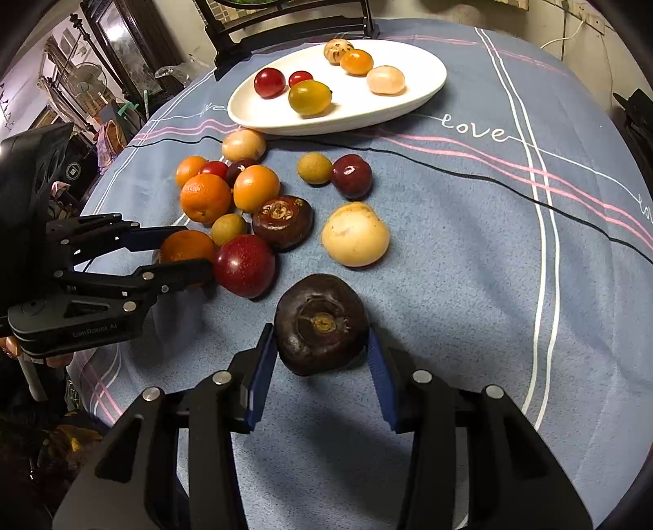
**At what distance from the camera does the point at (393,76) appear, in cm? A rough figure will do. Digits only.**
19

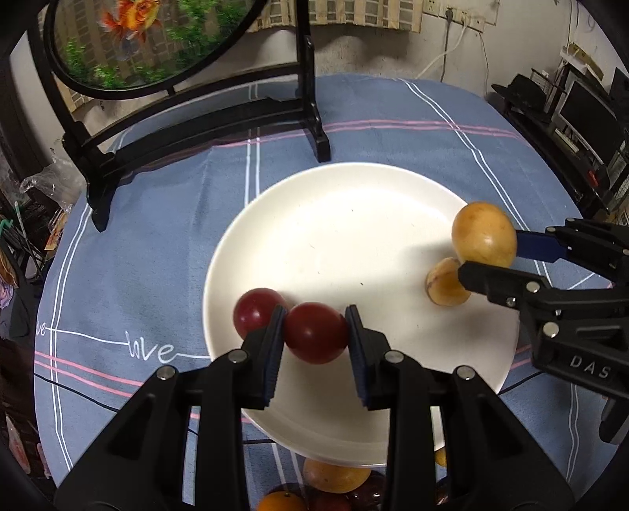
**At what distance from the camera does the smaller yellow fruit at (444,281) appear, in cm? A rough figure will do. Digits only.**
16

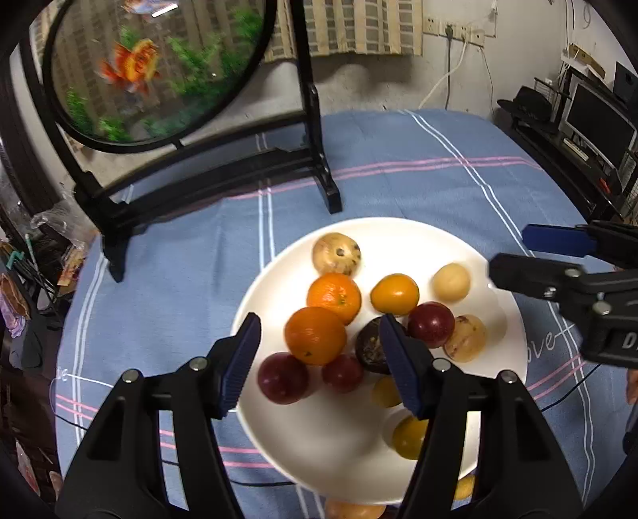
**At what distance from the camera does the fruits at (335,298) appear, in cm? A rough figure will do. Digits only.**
18

